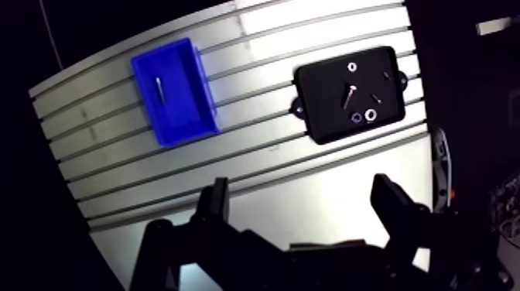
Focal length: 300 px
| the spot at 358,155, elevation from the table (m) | 0.000 |
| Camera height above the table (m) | 0.534 |
